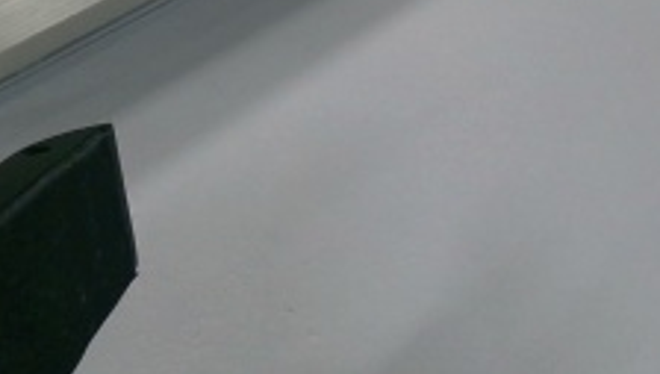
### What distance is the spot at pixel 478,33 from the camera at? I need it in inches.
9.4

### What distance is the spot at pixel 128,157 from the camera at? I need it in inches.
8.3

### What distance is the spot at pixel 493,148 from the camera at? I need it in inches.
8.1

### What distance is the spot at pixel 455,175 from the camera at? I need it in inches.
7.8

